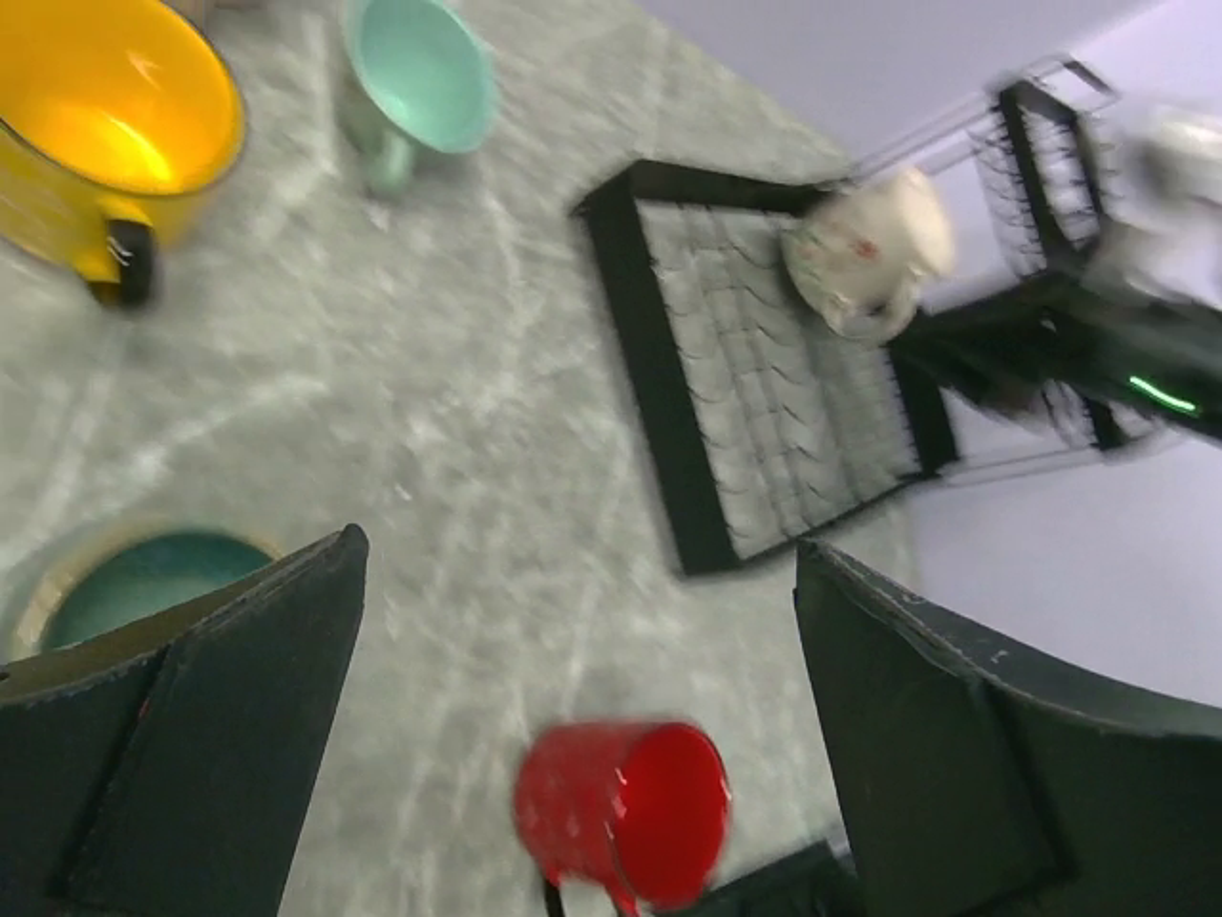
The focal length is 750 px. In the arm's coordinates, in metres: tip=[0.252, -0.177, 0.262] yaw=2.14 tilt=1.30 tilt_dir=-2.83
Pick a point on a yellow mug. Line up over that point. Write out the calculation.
Yellow mug: pixel (121, 104)
Where the gripper would land: (206, 631)
Error right in the picture ≈ -0.079 m
Error up in the picture ≈ 0.213 m
Picture right, in the arm's axes = (cos(yaw), sin(yaw)) = (cos(2.14), sin(2.14)) = (-0.539, 0.842)
Picture up, in the arm's axes = (-sin(yaw), cos(yaw)) = (-0.842, -0.539)
Move = error right × picture right + error up × picture up = -0.079 × (-0.539, 0.842) + 0.213 × (-0.842, -0.539) = (-0.137, -0.181) m
Target = tip + move = (0.252, -0.177) + (-0.137, -0.181) = (0.115, -0.358) m
Distance to move = √((-0.137)² + (-0.181)²) = 0.227 m
Already lined up (within 0.02 m)? 0.227 ≥ 0.02, so no
